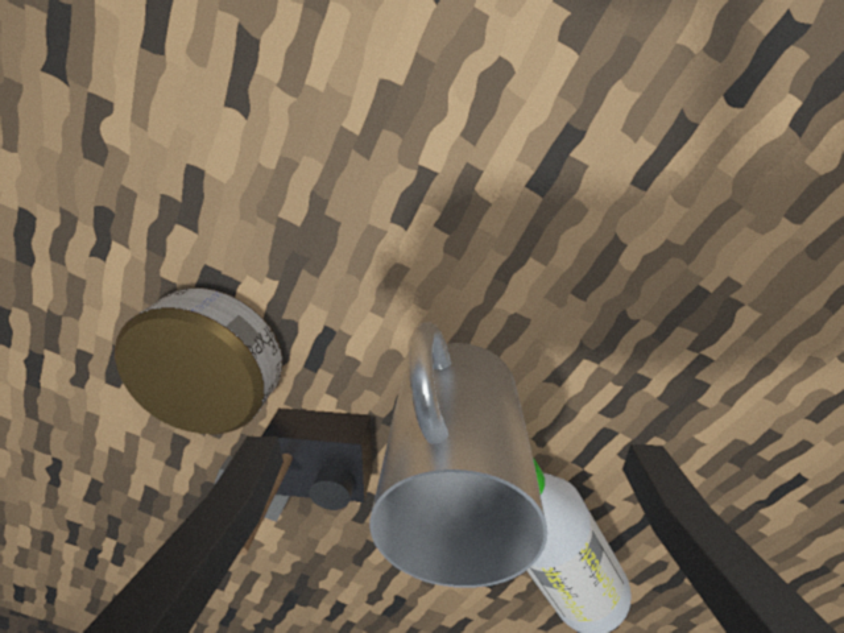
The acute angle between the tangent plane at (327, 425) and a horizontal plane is 90 degrees.
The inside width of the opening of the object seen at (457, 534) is 7.1cm.
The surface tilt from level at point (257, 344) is 90 degrees.
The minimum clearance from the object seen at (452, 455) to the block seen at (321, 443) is 2.5cm.
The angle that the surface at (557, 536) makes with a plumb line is 54 degrees.
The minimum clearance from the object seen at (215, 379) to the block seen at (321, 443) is 1.2cm.
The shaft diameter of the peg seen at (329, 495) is 2.6cm.
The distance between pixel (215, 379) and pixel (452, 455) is 14.2cm.
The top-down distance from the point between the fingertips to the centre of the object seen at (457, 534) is 6.5cm.
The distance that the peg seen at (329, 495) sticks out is 1.2cm.
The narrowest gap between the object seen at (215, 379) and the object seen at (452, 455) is 7.4cm.
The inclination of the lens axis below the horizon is 63 degrees.
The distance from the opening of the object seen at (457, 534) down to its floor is 9.3cm.
